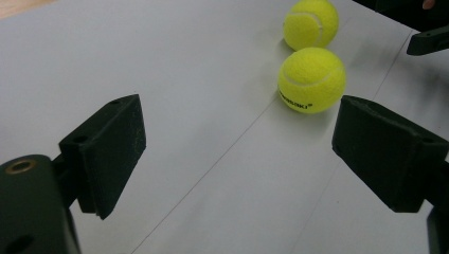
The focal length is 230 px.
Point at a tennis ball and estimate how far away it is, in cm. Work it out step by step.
Position in the image: (312, 76)
Edges: (279, 80), (344, 80)
Size in pixels = 344 - 279 = 65 px
Real size ≈ 6.1 cm
Depth = focal length * real size / size in pixels = 230 * 6.1 / 65 = 21.6 cm
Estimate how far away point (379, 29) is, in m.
0.38
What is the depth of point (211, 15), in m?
0.33
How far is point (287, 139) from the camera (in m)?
0.24
